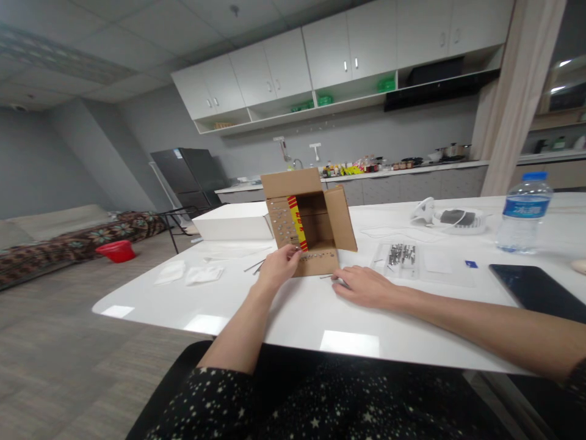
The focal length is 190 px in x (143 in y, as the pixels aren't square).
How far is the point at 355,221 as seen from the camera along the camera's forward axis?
77.8cm

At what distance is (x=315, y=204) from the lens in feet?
2.049

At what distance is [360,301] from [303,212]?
15.56 inches

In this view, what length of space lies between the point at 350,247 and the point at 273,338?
10.18 inches

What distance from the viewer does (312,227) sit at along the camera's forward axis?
619 millimetres

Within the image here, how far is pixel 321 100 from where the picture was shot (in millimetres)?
2156

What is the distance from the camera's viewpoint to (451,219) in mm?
509

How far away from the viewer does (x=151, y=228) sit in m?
4.343

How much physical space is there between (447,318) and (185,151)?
325.6cm

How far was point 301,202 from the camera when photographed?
0.637 m

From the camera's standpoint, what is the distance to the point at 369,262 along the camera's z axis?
1.497ft

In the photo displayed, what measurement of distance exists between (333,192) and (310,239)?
247mm

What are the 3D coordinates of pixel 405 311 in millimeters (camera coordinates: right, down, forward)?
(168, 183, 263)

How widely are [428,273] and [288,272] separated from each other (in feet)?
0.984

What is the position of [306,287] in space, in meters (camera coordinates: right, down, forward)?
(0.030, 0.196, 0.415)

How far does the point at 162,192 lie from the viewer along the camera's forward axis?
4055 mm

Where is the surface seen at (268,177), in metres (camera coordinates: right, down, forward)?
(-0.059, -0.140, 0.496)
